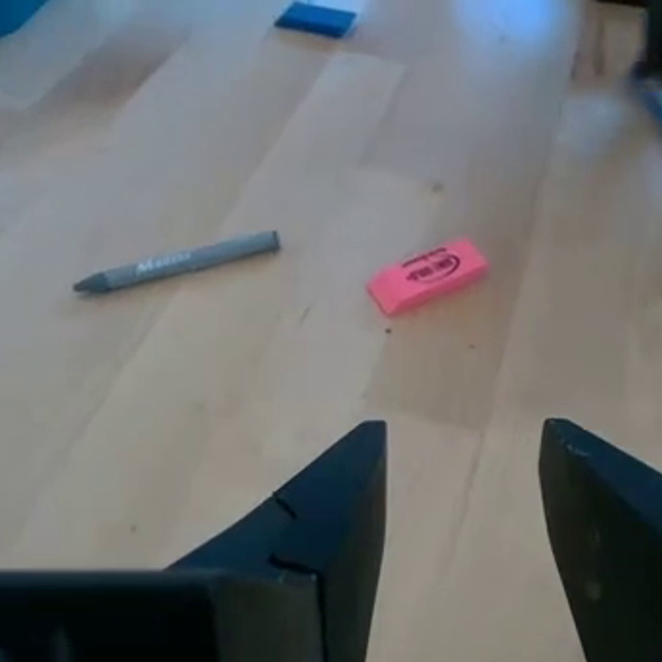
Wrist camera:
Q: If the grey crayon at pixel (x=183, y=261) slid steadily rightward across the picture while the pink eraser at pixel (x=419, y=279) stayed put, would their side-to-side gap shrink at first?
A: Yes
Q: Is this statement true or false: the pink eraser at pixel (x=419, y=279) is not to the left of the grey crayon at pixel (x=183, y=261)?
A: True
